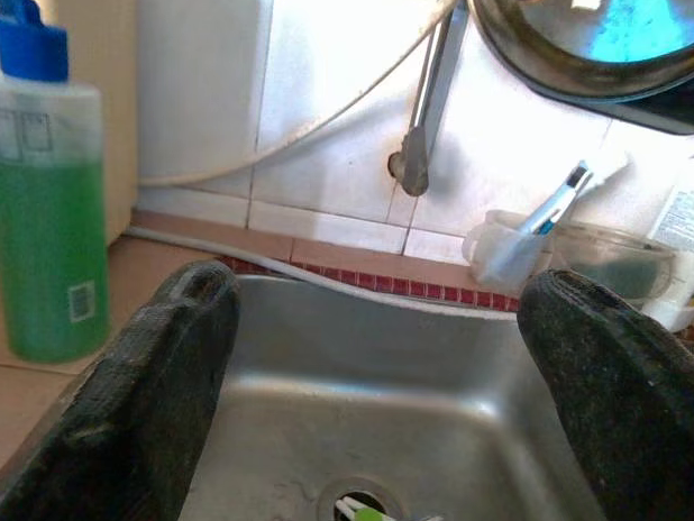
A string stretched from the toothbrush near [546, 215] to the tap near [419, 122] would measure 165 mm.
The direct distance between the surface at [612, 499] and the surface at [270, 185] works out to 473 mm.
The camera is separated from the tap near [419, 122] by 455 mm.
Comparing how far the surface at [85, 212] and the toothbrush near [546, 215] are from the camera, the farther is the toothbrush near [546, 215].
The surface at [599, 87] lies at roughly 429 mm from the camera.
